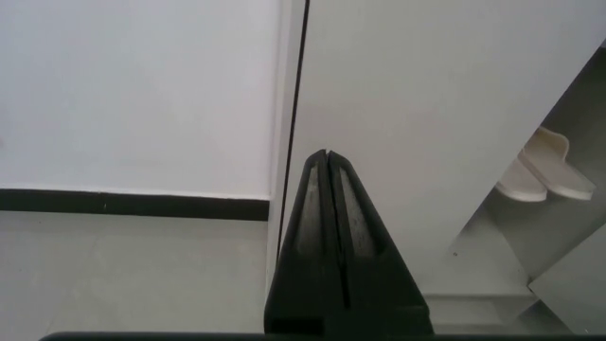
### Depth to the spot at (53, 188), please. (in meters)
It's about 0.662 meters away.

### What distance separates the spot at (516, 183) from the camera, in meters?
Roughly 0.414 meters from the viewpoint.

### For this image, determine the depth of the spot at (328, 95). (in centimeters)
It's roughly 24.2 centimeters from the lens.

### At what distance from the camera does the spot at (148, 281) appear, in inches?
Approximately 24.2 inches.

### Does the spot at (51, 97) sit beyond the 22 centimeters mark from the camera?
yes

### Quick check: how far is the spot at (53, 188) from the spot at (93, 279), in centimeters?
Around 22.4 centimeters.

